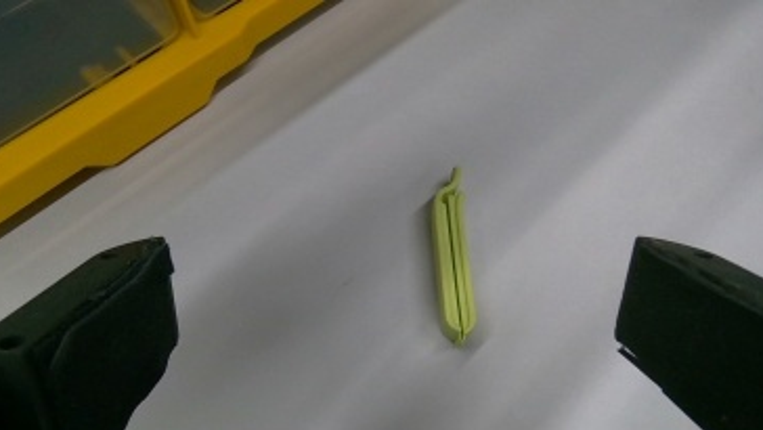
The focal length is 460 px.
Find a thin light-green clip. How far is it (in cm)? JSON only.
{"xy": [449, 225], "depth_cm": 16.6}
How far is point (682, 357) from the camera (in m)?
0.075
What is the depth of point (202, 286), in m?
0.166
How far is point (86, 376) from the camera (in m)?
0.067
